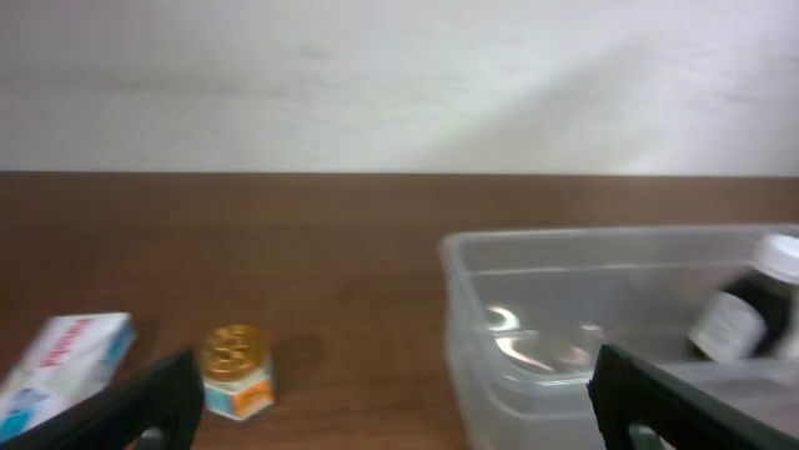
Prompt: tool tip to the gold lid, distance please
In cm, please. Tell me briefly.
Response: Looks like 19.4 centimetres.

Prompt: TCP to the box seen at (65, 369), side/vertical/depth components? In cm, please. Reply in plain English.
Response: 21.2 centimetres to the left, 12.0 centimetres down and 11.6 centimetres forward, gripper frame.

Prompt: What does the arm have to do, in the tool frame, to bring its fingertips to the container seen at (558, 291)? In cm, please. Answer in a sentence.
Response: Using the gripper's own axes, the move from the fingertips to the container seen at (558, 291) is 12.7 centimetres to the right, 12.0 centimetres down and 20.1 centimetres forward.

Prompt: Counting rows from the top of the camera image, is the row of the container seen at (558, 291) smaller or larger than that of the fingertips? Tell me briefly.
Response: The row number is smaller for the container seen at (558, 291).

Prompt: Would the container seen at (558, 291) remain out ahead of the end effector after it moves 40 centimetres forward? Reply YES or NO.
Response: NO

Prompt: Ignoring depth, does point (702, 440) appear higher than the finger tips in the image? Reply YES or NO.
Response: NO.

